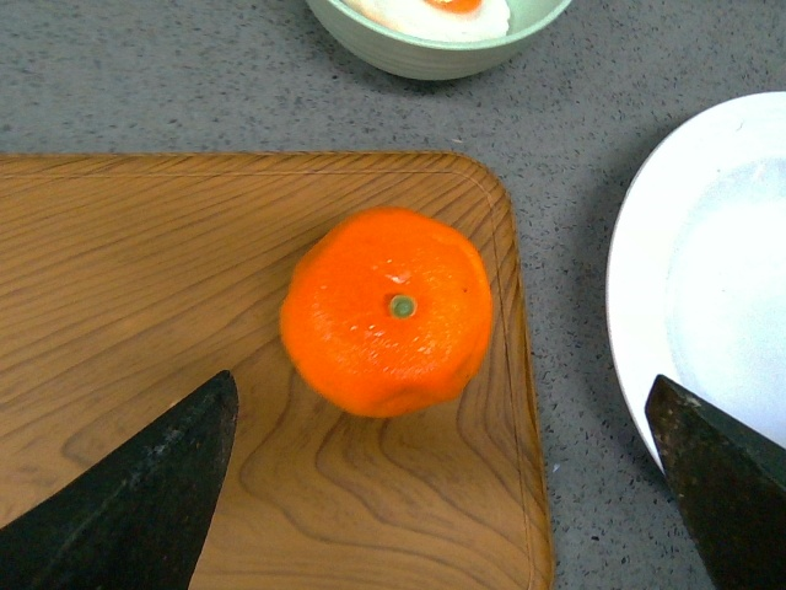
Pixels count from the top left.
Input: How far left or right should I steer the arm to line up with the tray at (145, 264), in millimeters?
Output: left 111
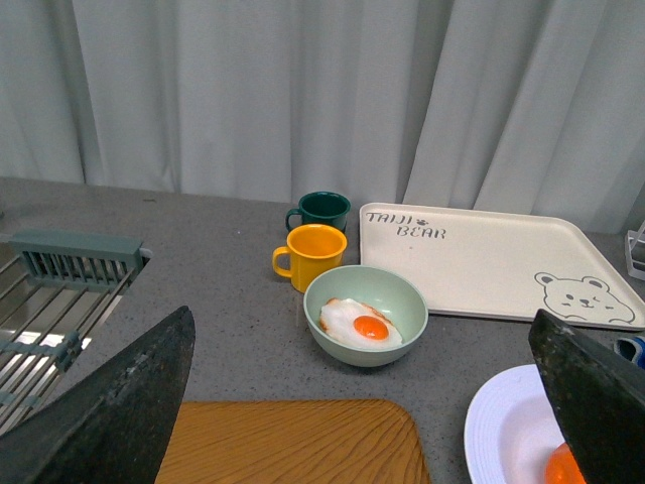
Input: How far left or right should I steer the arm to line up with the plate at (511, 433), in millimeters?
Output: right 164
